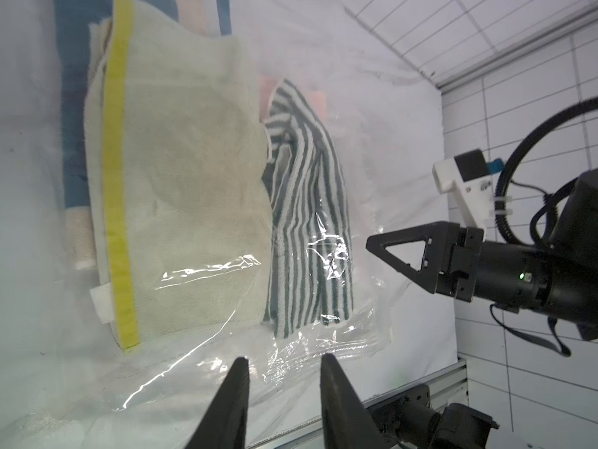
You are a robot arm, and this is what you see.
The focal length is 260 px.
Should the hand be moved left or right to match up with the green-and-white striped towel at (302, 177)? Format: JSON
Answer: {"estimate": "right"}
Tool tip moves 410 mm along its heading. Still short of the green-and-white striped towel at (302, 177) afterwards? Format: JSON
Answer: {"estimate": false}
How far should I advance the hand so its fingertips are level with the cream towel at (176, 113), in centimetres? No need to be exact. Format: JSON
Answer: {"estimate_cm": 22}
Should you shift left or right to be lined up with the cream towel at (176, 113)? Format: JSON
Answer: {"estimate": "left"}
